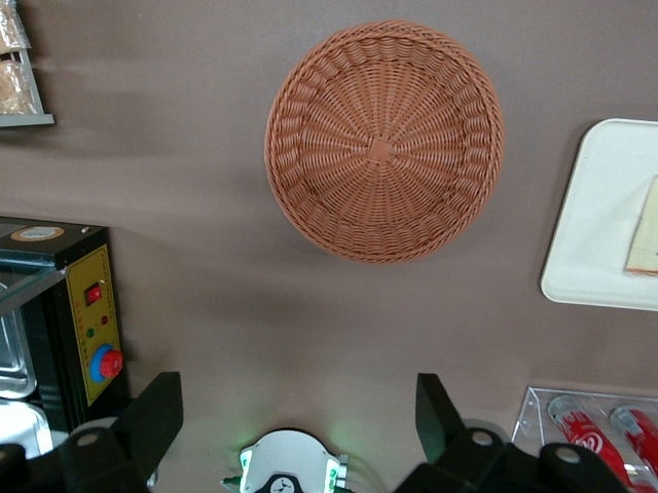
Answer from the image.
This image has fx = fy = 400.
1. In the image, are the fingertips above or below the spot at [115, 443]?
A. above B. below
A.
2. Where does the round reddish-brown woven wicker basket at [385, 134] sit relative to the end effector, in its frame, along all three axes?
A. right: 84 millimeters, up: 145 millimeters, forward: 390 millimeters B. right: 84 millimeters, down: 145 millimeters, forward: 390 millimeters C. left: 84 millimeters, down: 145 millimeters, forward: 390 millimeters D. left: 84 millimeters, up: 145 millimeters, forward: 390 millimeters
A.
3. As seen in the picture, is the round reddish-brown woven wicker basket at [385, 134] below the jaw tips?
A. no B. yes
A.
